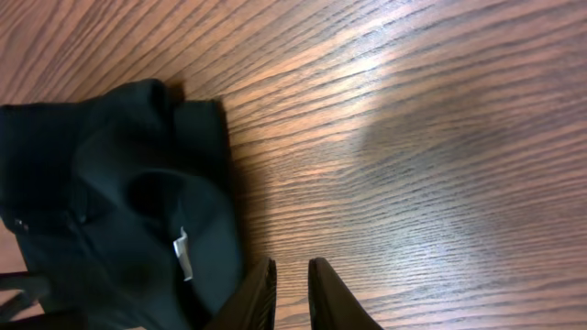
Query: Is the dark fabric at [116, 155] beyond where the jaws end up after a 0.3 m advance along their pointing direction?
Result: No
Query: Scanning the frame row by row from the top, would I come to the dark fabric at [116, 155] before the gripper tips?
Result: Yes
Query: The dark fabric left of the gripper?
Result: Yes
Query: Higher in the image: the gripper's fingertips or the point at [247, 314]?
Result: The gripper's fingertips
